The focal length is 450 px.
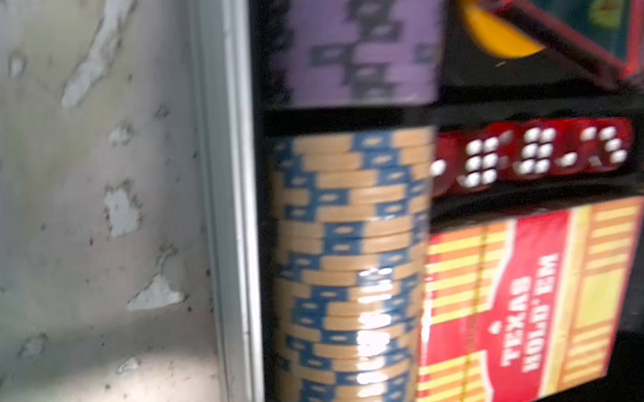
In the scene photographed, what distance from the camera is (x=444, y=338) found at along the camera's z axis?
135 millimetres

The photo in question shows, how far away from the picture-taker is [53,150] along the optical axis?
0.335 feet

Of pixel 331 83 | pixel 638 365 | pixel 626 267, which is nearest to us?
pixel 331 83

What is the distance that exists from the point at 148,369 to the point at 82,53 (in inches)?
3.16

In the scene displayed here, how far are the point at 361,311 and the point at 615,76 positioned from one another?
10.5cm

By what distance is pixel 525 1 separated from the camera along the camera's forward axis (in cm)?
12.8

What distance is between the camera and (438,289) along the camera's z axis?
129 mm

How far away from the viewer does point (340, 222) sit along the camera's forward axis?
3.75 inches

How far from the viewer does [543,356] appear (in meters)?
0.16

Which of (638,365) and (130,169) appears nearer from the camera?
(130,169)

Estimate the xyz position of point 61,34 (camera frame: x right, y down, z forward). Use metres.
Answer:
(-0.059, -0.035, 0.100)

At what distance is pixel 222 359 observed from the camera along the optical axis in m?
0.13

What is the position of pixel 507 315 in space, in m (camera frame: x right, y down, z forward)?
(0.055, 0.034, 0.144)

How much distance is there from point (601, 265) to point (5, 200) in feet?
0.57

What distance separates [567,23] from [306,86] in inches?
3.22

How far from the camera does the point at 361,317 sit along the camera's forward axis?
0.10m

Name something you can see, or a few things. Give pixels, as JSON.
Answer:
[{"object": "silver case", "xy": [224, 199]}]
